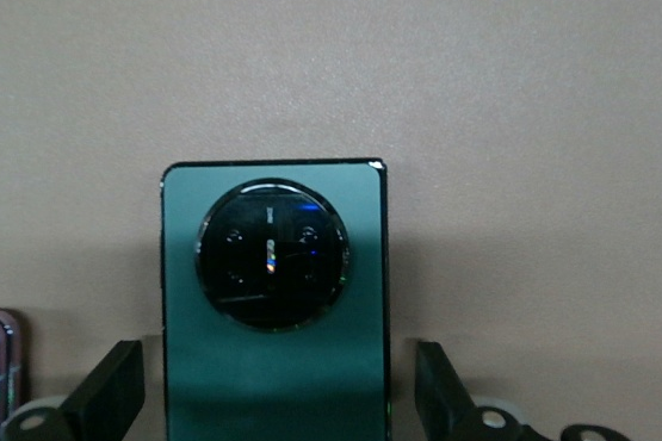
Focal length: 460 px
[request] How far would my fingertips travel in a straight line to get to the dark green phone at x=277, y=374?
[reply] I estimate 3.0 cm.
